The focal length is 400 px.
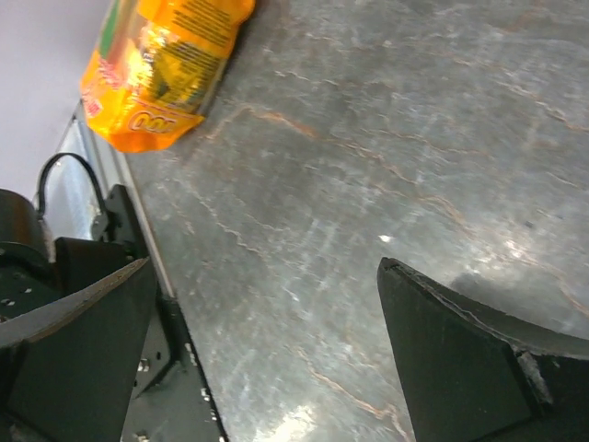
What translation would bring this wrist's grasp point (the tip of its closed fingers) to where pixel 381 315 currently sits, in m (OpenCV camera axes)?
(0.053, 0.029, 0.047)

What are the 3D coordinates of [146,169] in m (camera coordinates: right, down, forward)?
(-0.143, -0.049, 0.375)

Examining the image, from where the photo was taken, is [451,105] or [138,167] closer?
[451,105]

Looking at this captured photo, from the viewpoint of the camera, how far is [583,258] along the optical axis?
0.489 ft

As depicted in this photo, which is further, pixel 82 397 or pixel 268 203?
pixel 268 203

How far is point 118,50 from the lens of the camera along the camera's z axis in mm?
301

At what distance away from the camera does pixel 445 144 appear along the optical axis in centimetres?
18.9

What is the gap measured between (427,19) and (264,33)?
0.420 feet

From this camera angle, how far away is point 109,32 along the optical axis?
1.040ft

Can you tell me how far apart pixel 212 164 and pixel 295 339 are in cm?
15.1

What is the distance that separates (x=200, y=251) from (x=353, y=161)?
0.464ft

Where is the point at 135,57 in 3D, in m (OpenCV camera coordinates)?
(-0.114, -0.118, 0.278)

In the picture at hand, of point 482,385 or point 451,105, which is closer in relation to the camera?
point 482,385

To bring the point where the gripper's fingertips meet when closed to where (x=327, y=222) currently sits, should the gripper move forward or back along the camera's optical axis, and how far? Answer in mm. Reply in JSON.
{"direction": "forward", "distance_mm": 77}

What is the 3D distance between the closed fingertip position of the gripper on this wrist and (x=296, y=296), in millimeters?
87

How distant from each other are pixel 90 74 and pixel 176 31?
0.123 meters

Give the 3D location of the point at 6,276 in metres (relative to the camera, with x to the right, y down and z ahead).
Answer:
(-0.182, 0.035, 0.239)

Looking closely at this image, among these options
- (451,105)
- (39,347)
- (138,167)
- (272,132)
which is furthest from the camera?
(138,167)

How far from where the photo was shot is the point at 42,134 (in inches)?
20.89

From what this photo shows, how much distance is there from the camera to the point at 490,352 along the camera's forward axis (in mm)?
77

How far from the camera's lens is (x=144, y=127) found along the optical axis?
293 mm

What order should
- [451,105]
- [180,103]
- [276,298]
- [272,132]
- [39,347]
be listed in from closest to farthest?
[39,347] → [451,105] → [276,298] → [272,132] → [180,103]

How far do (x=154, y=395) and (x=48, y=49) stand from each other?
1.389 ft

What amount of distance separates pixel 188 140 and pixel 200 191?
0.176 ft

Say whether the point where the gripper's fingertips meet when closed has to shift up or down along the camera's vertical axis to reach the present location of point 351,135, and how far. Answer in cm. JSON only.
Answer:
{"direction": "up", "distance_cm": 6.5}

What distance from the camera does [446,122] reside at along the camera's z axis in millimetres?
190

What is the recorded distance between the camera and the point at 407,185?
198 mm
